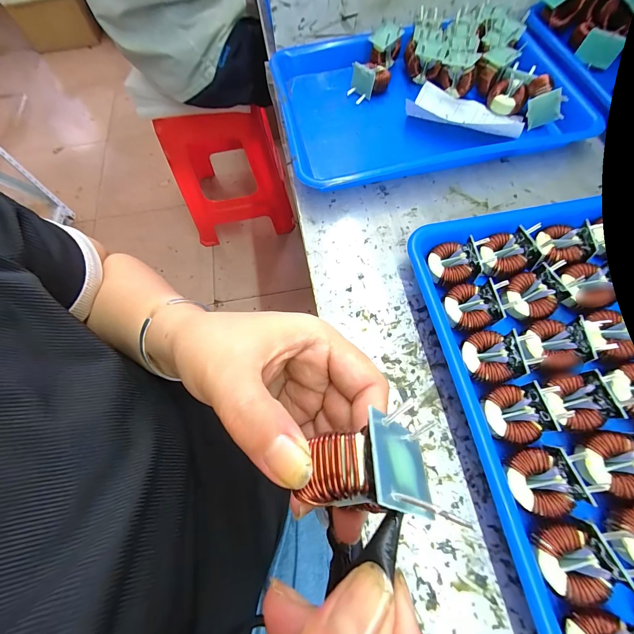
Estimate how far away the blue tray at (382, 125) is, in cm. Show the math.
Endpoints: (294, 173), (601, 117)
True size: about 37.4 cm
Apparent size = sqrt((601 - 294)^2 + (173 - 117)^2) = 312 px
Focal length: about 300 px
Distance = focal length * true size / apparent size = 300 * 37.4 / 312 = 36.0 cm
